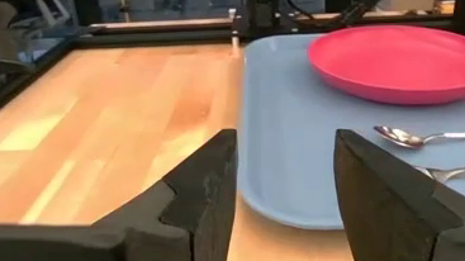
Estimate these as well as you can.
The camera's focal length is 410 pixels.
Prompt: Find the depth of the tray at (281, 162).
Response: ~400 millimetres.

